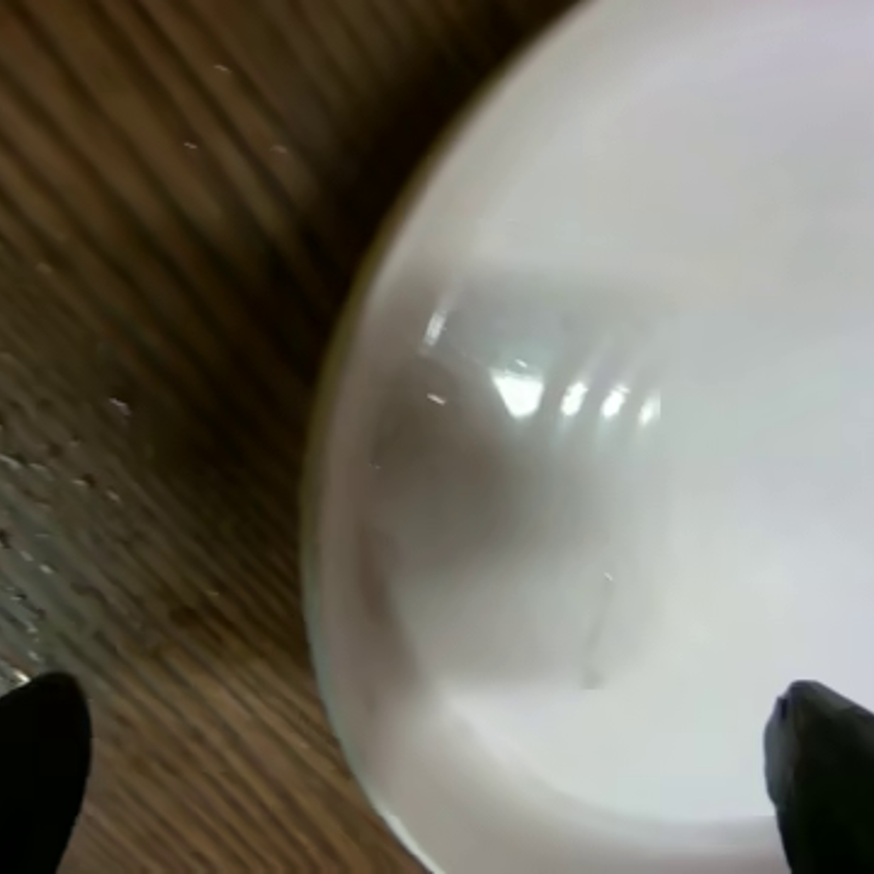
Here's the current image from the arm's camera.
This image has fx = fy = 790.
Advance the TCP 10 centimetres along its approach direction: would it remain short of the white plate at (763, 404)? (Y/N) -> N.
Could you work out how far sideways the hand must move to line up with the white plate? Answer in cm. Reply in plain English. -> Looks like 6.6 centimetres to the right.
